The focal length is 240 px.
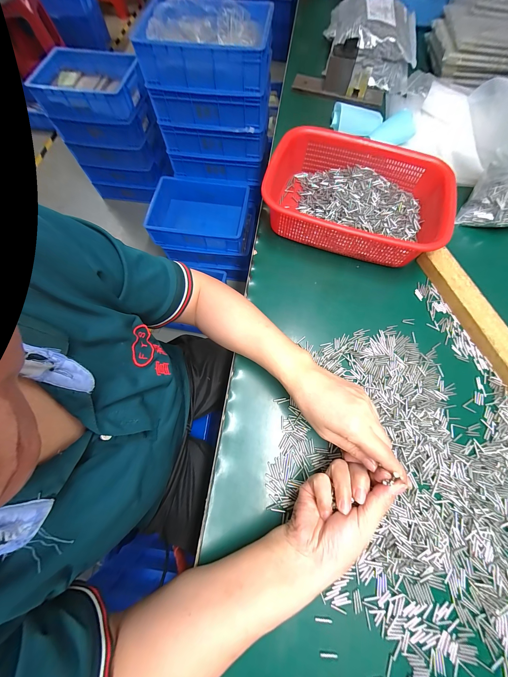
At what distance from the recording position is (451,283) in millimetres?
373

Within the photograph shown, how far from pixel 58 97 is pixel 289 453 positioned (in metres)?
1.577

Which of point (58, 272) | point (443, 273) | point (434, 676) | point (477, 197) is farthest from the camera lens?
point (477, 197)

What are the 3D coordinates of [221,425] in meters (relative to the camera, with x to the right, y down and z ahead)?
(-0.043, 0.117, 0.316)

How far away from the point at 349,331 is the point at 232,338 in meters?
0.183

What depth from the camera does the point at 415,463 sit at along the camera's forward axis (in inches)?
11.60

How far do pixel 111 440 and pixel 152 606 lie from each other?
6.41 inches

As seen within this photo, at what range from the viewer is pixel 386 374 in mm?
339

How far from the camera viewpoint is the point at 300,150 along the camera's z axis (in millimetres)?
427

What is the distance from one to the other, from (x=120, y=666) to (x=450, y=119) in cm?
98.3

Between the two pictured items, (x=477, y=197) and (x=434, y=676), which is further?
(x=477, y=197)

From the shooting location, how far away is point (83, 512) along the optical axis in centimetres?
18.9

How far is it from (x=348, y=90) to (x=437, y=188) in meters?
0.362

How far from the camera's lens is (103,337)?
8.70 inches

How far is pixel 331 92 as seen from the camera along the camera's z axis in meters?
0.562

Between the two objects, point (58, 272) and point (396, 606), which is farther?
point (396, 606)

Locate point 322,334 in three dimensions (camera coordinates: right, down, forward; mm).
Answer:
(104, -5, 361)

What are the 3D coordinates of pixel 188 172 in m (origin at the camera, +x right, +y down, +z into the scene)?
(-0.288, -0.727, 1.062)

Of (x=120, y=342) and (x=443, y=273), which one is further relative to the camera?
(x=443, y=273)

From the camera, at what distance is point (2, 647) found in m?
0.148

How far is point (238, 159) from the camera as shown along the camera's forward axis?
0.991 m

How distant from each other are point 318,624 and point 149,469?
24.1 centimetres

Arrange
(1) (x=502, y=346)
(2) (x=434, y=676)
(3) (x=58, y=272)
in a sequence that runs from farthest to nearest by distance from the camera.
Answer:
(1) (x=502, y=346), (2) (x=434, y=676), (3) (x=58, y=272)
